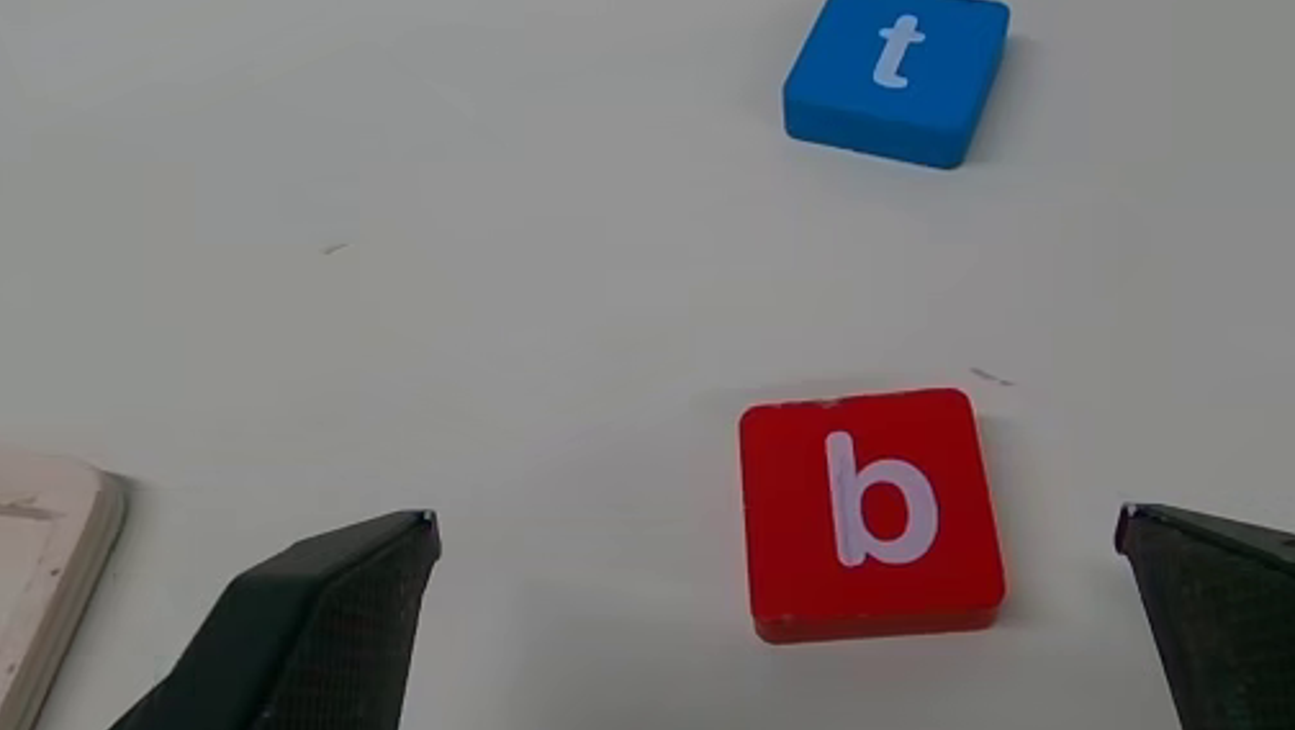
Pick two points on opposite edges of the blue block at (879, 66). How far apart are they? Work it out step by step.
Real span ≈ 3.2 cm
Endpoints: (802, 50), (988, 89)
Span in the image = √((988 - 802)² + (89 - 50)²) = 190 px
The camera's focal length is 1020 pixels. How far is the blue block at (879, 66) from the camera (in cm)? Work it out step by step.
Distance = focal length · real span / span in the image = 1020 · 3.2 / 190 = 17.2 cm
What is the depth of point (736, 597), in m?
0.141
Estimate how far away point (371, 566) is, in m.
0.084
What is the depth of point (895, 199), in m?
0.173
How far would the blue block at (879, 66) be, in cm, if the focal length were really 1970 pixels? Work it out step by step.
Distance = focal length · real span / span in the image = 1970 · 3.2 / 190 = 33.2 cm
